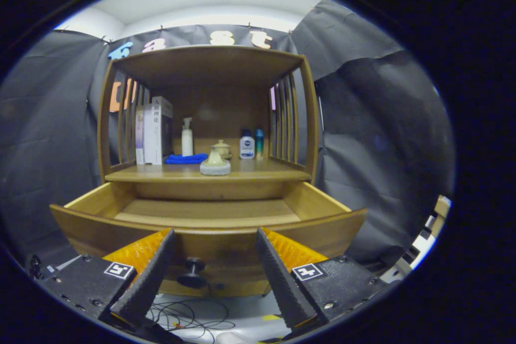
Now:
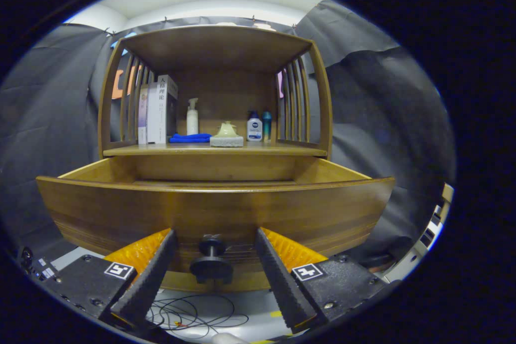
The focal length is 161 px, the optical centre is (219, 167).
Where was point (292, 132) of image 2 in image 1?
[282, 150]
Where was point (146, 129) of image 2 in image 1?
[143, 151]
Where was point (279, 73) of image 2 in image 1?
[272, 88]
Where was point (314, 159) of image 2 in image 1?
[299, 181]
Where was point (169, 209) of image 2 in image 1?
hidden
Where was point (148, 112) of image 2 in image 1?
[144, 134]
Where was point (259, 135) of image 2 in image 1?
[251, 152]
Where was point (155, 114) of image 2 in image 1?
[150, 136]
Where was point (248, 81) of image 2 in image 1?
[240, 98]
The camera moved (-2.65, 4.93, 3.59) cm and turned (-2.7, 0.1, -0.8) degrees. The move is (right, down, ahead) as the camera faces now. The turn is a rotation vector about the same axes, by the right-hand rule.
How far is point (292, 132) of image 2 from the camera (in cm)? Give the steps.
In image 1: (282, 150)
Lens distortion: too large to triangulate
Depth: about 51.2 cm
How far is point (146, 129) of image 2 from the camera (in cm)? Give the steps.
In image 1: (143, 151)
Lens distortion: too large to triangulate
Depth: about 51.1 cm
